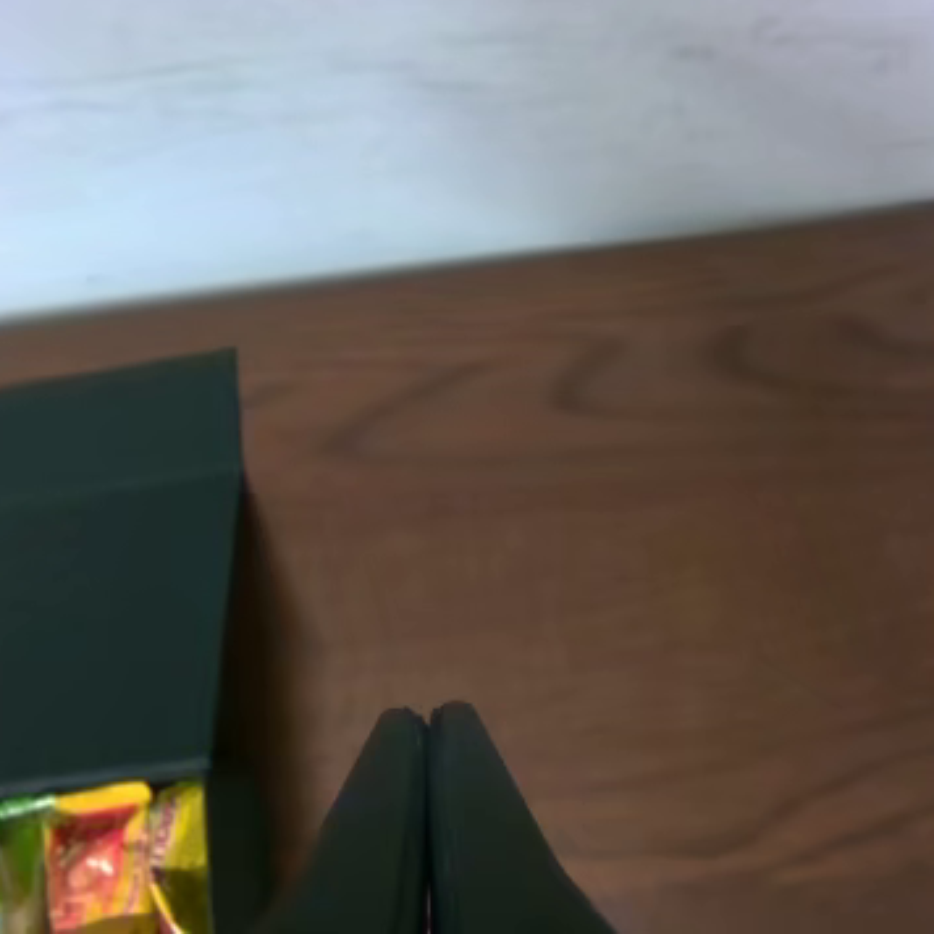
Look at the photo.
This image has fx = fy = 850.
Would the hand remain short of the nut packet at <98, 819> following a 0.5 metres forward move along its axis? Answer in JSON.
Answer: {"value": false}
Horizontally speaking, is the nut packet at <98, 819> right of the tool tip? Answer in JSON.
Answer: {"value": false}
What direction, left or right, puts the gripper in line with the dark lid at <30, 680>? Answer in JSON.
Answer: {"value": "left"}
How far should the end effector advance along its axis to be level with the dark lid at <30, 680> in metres? Answer in JSON.
Answer: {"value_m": 0.247}
